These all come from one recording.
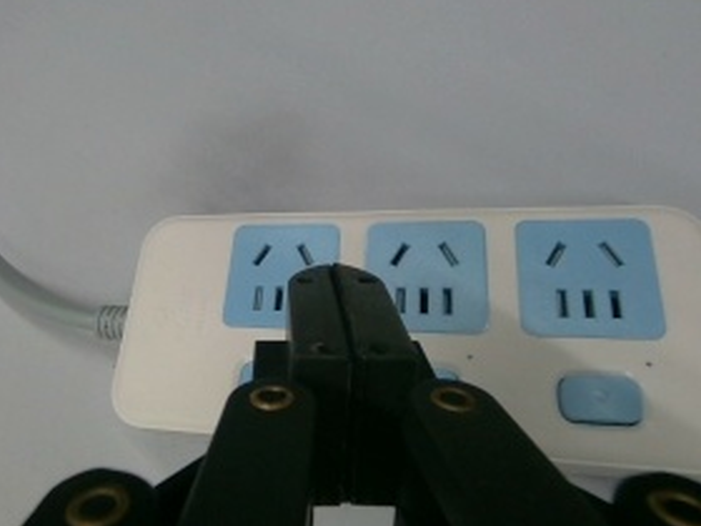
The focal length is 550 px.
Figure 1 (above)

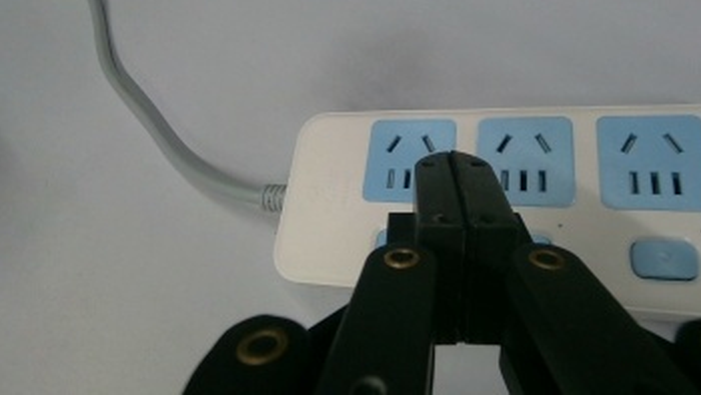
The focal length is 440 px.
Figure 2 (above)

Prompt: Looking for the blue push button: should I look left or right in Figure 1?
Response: Right.

